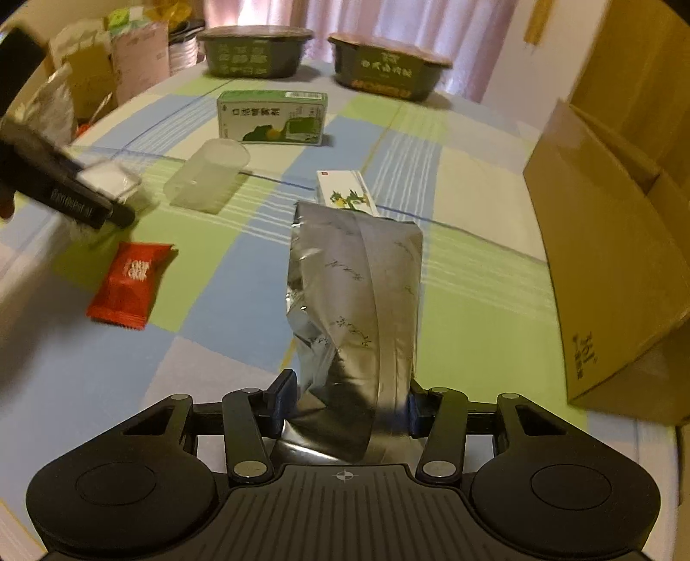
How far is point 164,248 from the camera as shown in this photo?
203 mm

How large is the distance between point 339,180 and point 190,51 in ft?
4.82

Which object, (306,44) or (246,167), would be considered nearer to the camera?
(246,167)

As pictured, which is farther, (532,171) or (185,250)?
(532,171)

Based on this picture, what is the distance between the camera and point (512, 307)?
23.6cm

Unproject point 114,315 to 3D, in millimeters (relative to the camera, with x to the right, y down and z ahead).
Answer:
(-152, 11, 172)

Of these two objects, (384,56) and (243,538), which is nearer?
(243,538)

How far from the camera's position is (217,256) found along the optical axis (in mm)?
221

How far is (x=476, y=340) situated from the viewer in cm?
21.2

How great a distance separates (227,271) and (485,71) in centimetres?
147.6

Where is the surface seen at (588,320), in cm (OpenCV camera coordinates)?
(18.2, 1.6, 19.1)

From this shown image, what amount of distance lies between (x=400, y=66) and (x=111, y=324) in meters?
0.51

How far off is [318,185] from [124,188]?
165 mm

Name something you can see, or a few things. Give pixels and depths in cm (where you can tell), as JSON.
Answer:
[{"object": "crinkled silver foil pouch", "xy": [357, 297]}, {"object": "red snack packet", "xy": [129, 284], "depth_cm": 17.9}, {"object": "open cardboard box", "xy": [612, 258], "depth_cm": 17.4}]

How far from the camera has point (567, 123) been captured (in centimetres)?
25.6

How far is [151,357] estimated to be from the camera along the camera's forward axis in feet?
0.55

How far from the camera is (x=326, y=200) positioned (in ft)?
0.77

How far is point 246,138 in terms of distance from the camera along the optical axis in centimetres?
31.0
